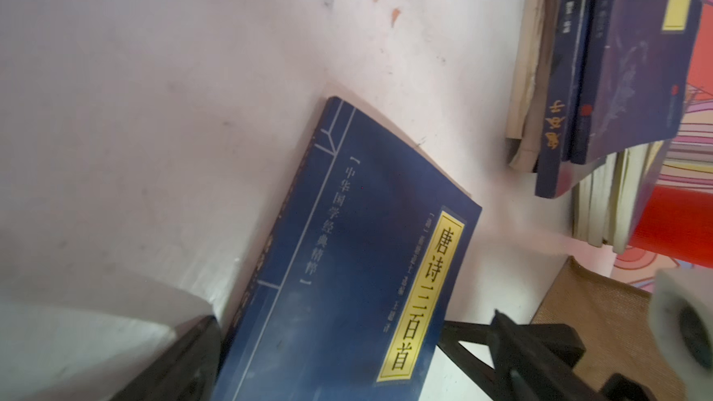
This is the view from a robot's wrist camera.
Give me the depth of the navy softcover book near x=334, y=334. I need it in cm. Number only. 12.7
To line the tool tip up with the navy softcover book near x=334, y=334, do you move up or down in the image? down
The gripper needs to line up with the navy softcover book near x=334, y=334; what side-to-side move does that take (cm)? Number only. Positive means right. -0.8
